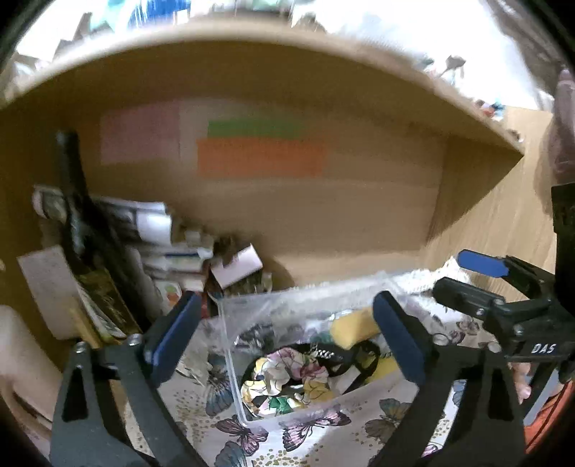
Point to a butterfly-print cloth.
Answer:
(248,435)

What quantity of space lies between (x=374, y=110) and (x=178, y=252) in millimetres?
359

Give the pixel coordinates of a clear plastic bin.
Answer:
(230, 345)

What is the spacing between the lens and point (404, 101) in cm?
19.6

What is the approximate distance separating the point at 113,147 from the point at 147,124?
0.237 feet

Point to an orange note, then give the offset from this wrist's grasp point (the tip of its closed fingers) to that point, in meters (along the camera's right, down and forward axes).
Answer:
(261, 158), offset (-0.041, -0.150, 0.202)

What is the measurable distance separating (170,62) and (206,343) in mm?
292

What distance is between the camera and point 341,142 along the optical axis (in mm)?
351

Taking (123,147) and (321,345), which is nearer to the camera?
(321,345)

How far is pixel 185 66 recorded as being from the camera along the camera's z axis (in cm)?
13.2

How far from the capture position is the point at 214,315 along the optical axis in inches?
12.08

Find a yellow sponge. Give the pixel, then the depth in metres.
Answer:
[354, 329], 0.221 metres

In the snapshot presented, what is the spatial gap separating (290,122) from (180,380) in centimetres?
39.6

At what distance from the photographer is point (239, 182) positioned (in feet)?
1.114

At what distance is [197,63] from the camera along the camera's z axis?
0.426ft

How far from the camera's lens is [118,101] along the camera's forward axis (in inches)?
7.90

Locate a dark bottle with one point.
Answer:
(77, 216)

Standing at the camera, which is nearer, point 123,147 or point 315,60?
point 315,60

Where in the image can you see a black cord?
[345,357]

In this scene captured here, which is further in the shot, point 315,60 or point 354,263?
point 354,263

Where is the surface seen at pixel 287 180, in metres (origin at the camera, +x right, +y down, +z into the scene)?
(0.000, -0.085, 0.357)

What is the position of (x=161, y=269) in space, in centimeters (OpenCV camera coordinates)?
(-15.1, 4.6, 23.2)

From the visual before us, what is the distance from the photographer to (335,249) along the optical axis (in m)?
0.438
